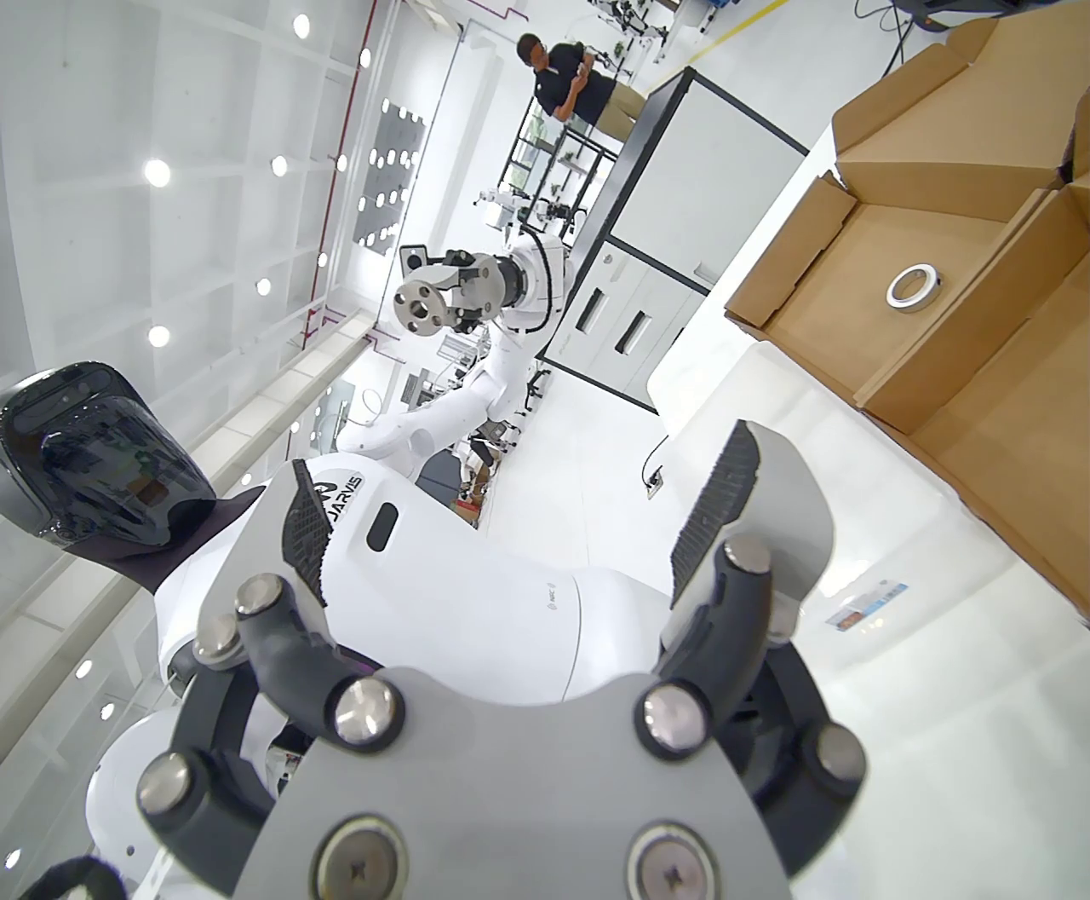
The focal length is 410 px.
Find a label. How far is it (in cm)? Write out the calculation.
Pixel: (866, 603)
Endpoints: (832, 626), (900, 582)
Apparent span = √((900 - 832)² + (626 - 582)²) = 81 px
Actual span ≈ 7.0 cm
Distance from the camera = focal length × actual span / apparent span = 410 × 7.0 / 81 = 35.4 cm
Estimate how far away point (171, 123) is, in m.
3.702
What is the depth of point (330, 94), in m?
5.471
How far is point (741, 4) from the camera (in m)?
3.048
